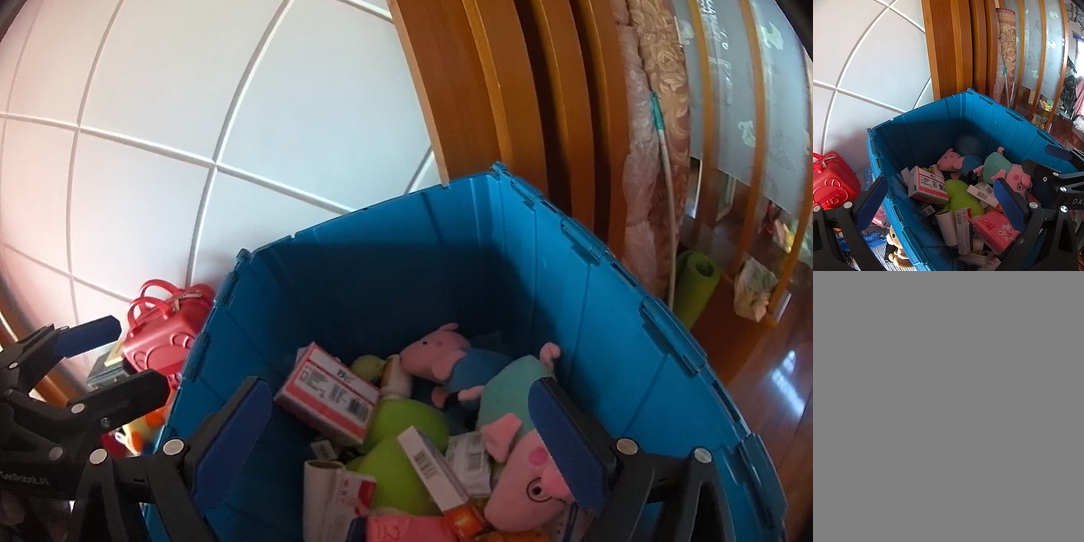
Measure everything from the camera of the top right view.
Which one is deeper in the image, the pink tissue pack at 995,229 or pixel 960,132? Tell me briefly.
As for pixel 960,132 and the pink tissue pack at 995,229, the farther away is pixel 960,132.
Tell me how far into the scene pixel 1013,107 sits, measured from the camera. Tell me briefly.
From the viewpoint of this photo, pixel 1013,107 is 1.25 metres away.
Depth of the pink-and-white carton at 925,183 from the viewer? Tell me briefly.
Relative to the camera, the pink-and-white carton at 925,183 sits at a depth of 0.32 metres.
